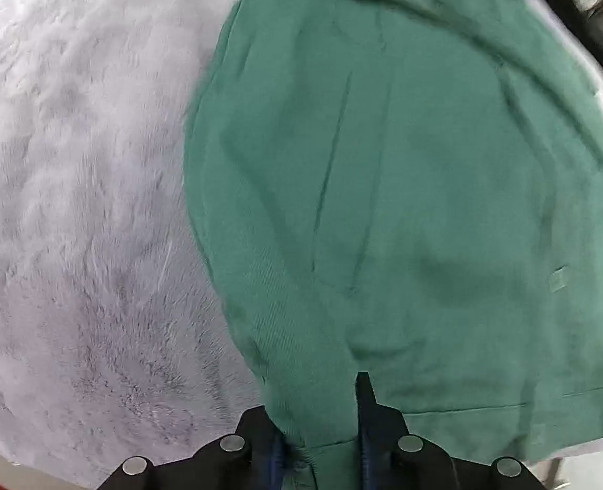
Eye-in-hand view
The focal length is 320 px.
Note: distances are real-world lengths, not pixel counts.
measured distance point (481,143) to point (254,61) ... 0.126 metres
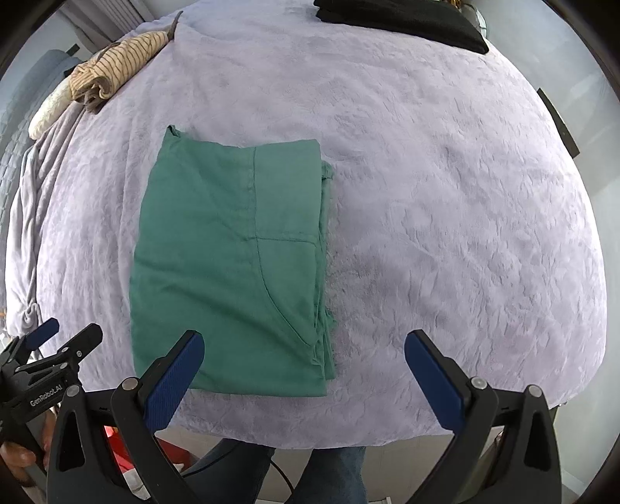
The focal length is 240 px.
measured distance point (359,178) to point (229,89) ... 0.297 metres
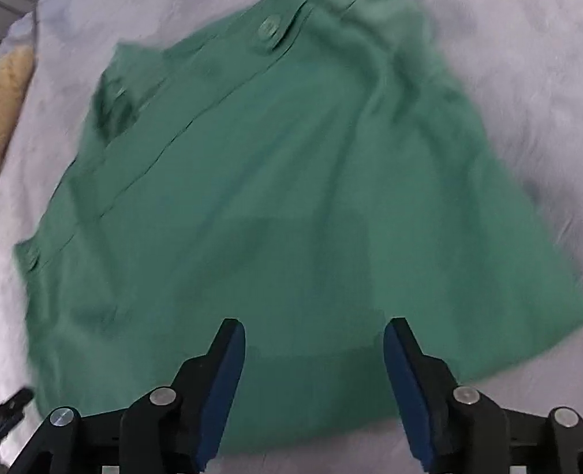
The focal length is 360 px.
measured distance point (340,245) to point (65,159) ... 0.366 metres
